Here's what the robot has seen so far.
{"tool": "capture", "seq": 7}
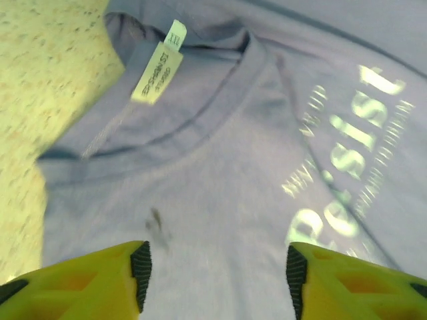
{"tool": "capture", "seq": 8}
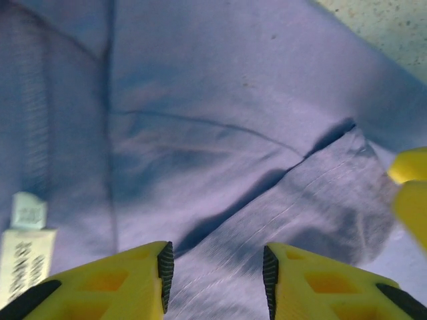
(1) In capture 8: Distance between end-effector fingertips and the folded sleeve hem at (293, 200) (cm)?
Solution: Roughly 6.5 centimeters
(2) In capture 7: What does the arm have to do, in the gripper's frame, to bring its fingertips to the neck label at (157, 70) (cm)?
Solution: Left: 4.3 centimeters, then up: 4.6 centimeters, then forward: 12.4 centimeters
